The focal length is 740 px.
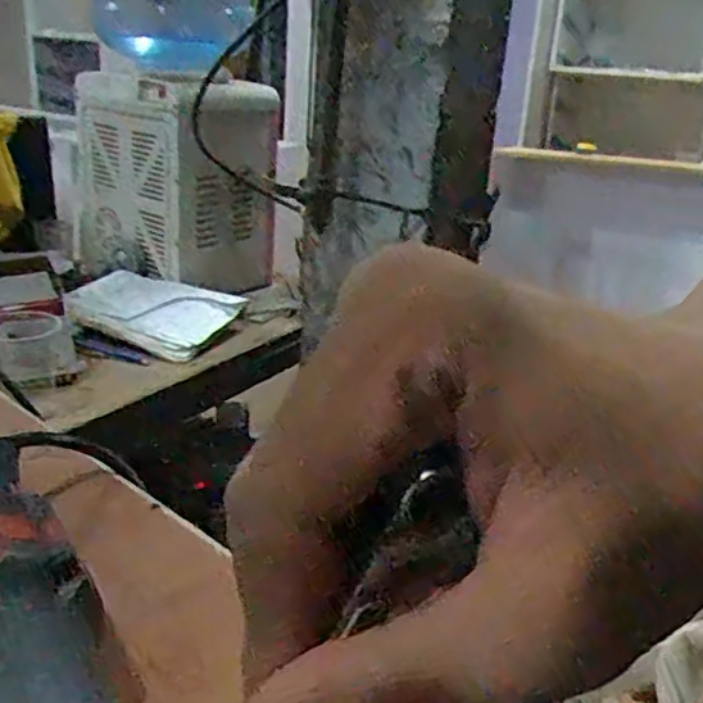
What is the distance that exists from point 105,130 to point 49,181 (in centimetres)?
14.5

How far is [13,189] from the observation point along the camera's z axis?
1.236 m

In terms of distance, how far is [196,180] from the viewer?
117.9 centimetres

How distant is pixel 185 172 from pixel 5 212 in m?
0.345

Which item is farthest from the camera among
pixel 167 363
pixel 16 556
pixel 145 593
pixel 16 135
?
pixel 16 135

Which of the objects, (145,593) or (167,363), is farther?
(167,363)

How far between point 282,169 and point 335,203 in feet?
1.329

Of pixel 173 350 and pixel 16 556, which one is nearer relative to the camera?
pixel 16 556

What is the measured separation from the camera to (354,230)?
1016mm

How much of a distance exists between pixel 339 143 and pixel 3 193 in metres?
0.620

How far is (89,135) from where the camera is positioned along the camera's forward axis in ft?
3.948

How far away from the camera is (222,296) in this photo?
3.879ft

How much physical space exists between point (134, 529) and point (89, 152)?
39.75 inches

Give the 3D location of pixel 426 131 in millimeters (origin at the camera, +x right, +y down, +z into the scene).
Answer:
(99, -291, 982)

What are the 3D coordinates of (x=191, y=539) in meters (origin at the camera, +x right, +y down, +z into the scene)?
(-0.075, 0.088, 0.347)

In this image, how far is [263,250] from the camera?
1363mm

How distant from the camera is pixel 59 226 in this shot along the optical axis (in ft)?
4.299

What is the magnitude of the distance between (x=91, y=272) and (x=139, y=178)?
0.623ft

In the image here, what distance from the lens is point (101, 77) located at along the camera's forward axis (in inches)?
44.74

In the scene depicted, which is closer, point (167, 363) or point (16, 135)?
point (167, 363)

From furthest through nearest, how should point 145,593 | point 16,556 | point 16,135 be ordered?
point 16,135 > point 145,593 > point 16,556

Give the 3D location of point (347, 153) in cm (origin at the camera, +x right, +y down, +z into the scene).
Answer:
(-0.6, -25.9, 97.3)

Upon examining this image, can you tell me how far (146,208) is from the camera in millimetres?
1221
